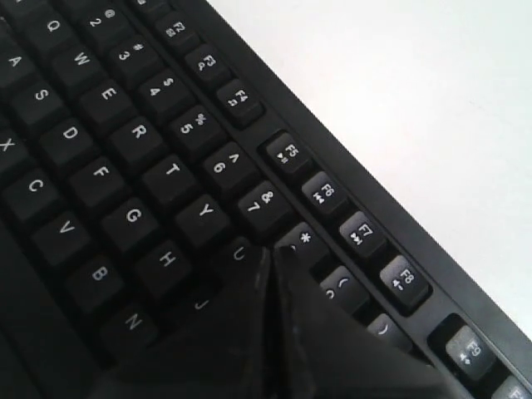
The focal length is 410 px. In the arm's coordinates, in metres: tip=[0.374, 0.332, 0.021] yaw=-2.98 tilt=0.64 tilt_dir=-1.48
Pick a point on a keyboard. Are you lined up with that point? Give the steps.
Keyboard: at (160, 154)
Where the gripper would land if lowered straight down: (267, 298)
Gap right in the image ≈ -0.039 m
Gap up in the image ≈ 0.049 m
Image right, in the arm's axes = (cos(yaw), sin(yaw)) = (cos(-2.98), sin(-2.98)) = (-0.987, -0.161)
Image up, in the arm's axes = (-sin(yaw), cos(yaw)) = (0.161, -0.987)
Move = gap right × image right + gap up × image up = -0.039 × (-0.987, -0.161) + 0.049 × (0.161, -0.987) = (0.046, -0.042) m
New position = tip + move = (0.374, 0.332) + (0.046, -0.042) = (0.420, 0.290) m
Length of the move = √(0.046² + (-0.042)²) = 0.062 m
Lined up (within 0.02 m)? 0.062 ≥ 0.02, so no
